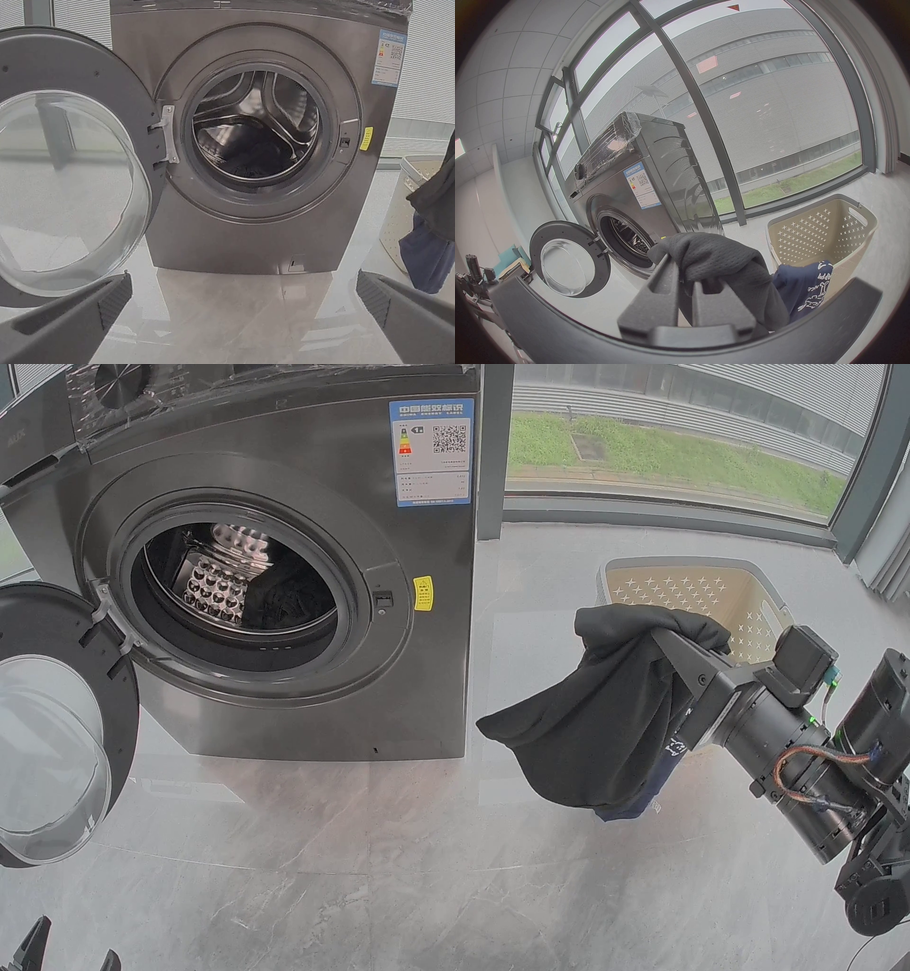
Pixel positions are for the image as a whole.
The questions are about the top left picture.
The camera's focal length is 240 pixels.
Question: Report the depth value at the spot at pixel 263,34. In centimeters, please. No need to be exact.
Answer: about 38 cm

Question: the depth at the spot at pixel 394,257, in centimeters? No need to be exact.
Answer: about 74 cm

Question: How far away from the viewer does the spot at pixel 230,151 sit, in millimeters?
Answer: about 825 mm

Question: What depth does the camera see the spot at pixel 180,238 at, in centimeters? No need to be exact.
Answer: about 66 cm

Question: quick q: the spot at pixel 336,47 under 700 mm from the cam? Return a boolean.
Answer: true

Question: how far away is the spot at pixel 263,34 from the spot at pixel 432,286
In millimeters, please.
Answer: about 830 mm

